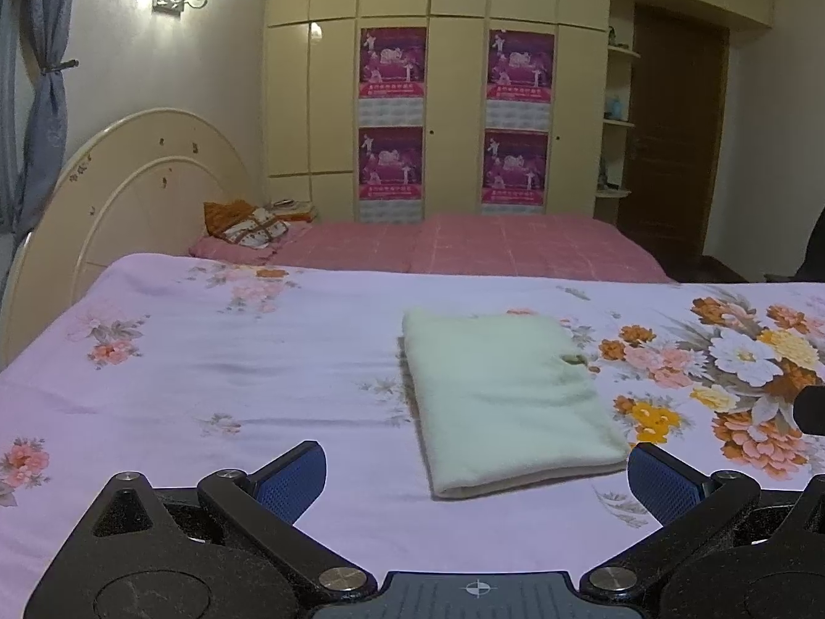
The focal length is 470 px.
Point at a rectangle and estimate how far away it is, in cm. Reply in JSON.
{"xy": [509, 395], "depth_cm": 43.9}
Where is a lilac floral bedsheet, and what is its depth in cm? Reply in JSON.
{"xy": [231, 376], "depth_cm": 46.4}
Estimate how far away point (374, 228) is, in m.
2.107
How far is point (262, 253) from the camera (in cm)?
168.0
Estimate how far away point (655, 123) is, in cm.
283.3
